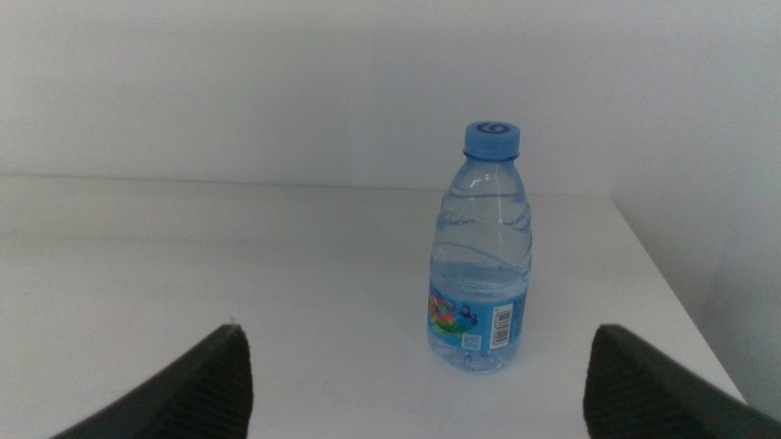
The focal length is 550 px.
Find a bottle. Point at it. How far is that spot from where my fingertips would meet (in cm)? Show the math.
Where the fingertips would meet: pixel (420, 366), depth ≈ 11.9 cm
Bottle: pixel (481, 248), depth ≈ 34.2 cm
Forward = object depth - fingertip depth = 34.2 - 11.9 = 22.3 cm
Right of the fingertips ≈ 5.0 cm
Down from the fingertips ≈ -1.4 cm
Distance = √(forward² + right² + down²) = √(22.3² + 5.0² + (-1.4)²) = 22.9 cm
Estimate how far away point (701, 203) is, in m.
0.63
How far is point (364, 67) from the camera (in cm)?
59.0
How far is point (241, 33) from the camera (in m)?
0.58
